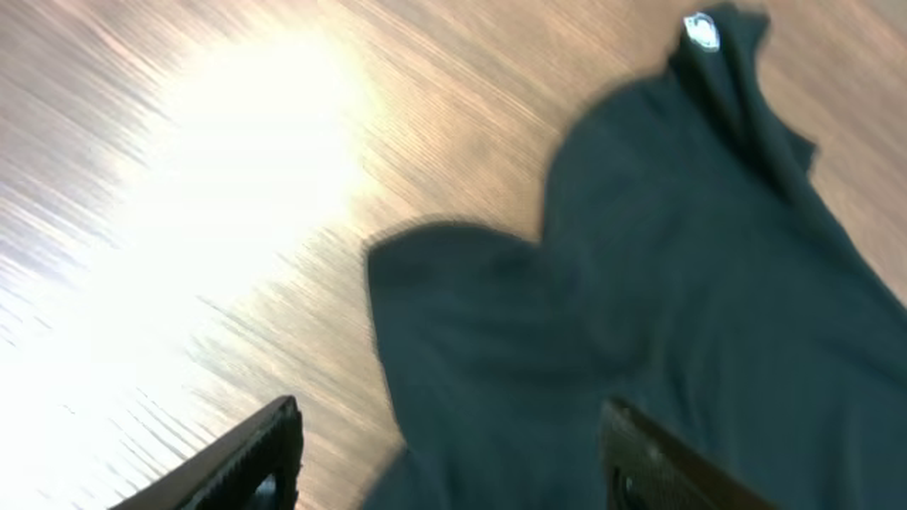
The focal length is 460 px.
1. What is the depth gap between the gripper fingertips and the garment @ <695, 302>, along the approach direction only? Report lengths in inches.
roughly 7.1 inches
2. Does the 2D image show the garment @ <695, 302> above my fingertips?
yes
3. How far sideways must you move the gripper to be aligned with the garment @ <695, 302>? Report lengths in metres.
0.155 metres to the right
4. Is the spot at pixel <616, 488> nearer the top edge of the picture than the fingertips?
no
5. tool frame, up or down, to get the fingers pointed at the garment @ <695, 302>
down
